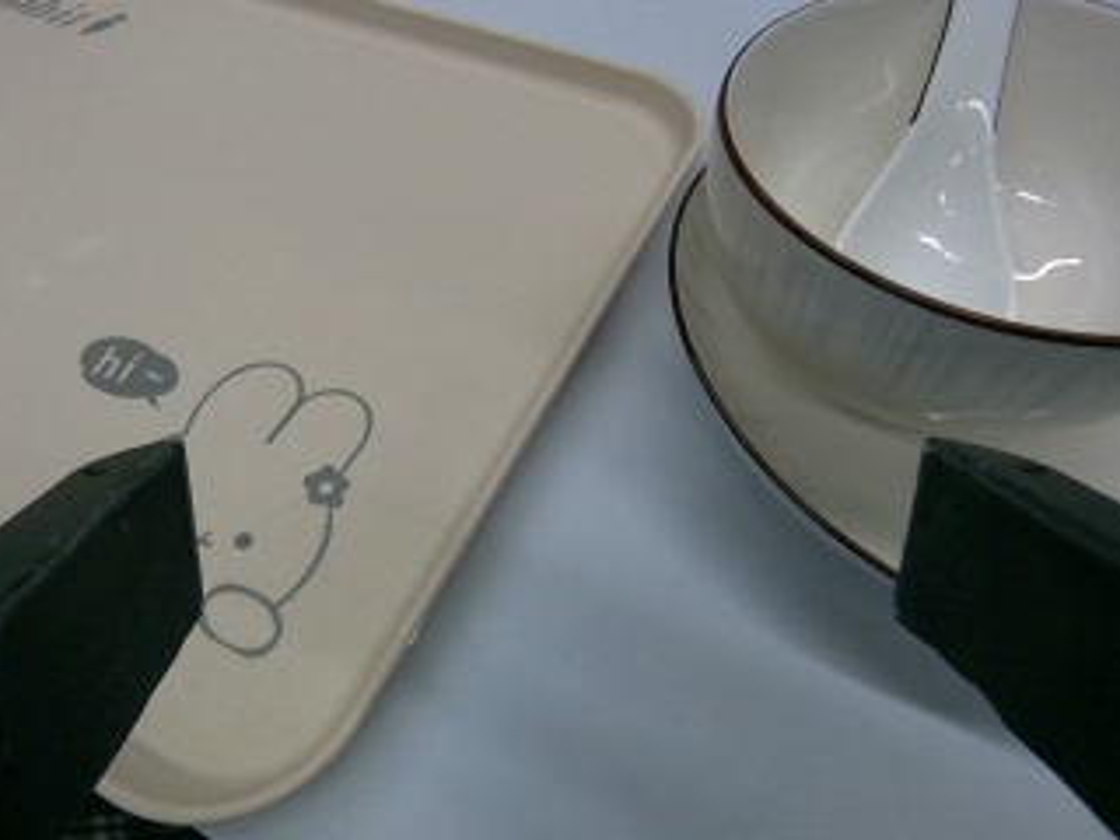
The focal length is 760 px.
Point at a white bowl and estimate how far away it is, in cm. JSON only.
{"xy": [1111, 222], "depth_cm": 17.8}
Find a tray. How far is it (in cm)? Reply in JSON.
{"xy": [176, 211], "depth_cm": 24.8}
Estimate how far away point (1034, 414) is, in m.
0.14
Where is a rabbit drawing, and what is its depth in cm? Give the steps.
Position in the image: (271, 509)
Edge pixels: (204, 632), (298, 375)
Span in the image = √((298 − 204)² + (632 − 375)²) = 274 px
Real span ≈ 7.1 cm
Distance = focal length × real span / span in the image = 760 × 7.1 / 274 = 19.7 cm
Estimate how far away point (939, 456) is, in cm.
8.6
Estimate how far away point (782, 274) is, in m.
0.15
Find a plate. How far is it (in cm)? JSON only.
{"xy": [796, 442], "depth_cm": 18.4}
